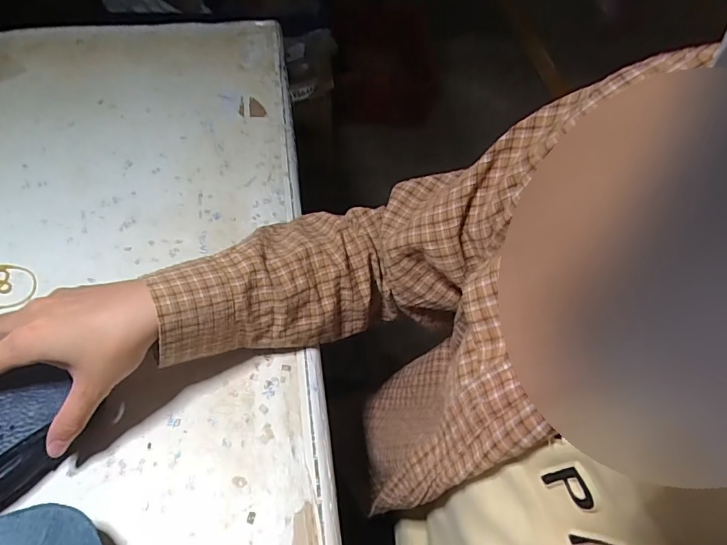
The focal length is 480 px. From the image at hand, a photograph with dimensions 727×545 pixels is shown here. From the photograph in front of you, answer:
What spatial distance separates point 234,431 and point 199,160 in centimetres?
30.3

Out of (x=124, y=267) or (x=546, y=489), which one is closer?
(x=546, y=489)

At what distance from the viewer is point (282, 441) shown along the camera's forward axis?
335 millimetres

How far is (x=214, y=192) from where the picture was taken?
0.475 meters

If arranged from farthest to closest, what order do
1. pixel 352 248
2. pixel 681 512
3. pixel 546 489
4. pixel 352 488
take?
pixel 352 488, pixel 352 248, pixel 546 489, pixel 681 512

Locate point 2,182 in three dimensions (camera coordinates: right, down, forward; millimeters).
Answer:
(-375, -94, 464)

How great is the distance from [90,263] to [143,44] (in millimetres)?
385

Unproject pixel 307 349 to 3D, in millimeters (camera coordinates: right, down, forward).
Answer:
(-46, 62, 381)

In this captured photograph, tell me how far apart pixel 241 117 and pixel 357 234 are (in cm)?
27.5

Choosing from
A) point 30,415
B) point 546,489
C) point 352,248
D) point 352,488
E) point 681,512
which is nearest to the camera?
point 681,512

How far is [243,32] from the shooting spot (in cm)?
69.9

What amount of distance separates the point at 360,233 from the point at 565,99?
169 mm

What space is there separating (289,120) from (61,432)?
1.381ft

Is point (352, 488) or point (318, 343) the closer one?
point (318, 343)

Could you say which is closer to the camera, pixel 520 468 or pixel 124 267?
pixel 520 468

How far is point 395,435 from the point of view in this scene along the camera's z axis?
42.7 centimetres

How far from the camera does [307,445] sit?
13.19 inches

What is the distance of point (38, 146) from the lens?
1.638 ft

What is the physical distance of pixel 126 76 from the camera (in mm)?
576

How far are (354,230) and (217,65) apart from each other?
14.77 inches

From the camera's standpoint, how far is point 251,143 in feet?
1.714

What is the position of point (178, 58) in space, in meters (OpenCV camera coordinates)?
(-0.252, -0.291, 0.628)

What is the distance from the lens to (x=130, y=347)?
279 millimetres
